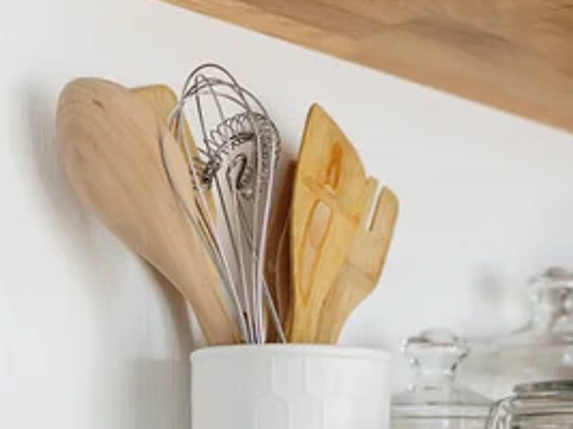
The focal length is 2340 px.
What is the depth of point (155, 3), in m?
1.352
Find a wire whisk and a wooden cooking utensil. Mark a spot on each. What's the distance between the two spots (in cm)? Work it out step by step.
Wire whisk: at (228, 187), depth ≈ 136.4 cm
Wooden cooking utensil: at (138, 191), depth ≈ 127.3 cm
Gap in the image plane ≈ 4.2 cm
Depth gap = 136.4 − 127.3 = 9.1 cm
Distance = √(gap in the image plane² + depth gap²) = √(4.2² + 9.1²) = 10.0 cm
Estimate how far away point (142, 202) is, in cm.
127.7
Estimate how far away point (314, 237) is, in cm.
134.9
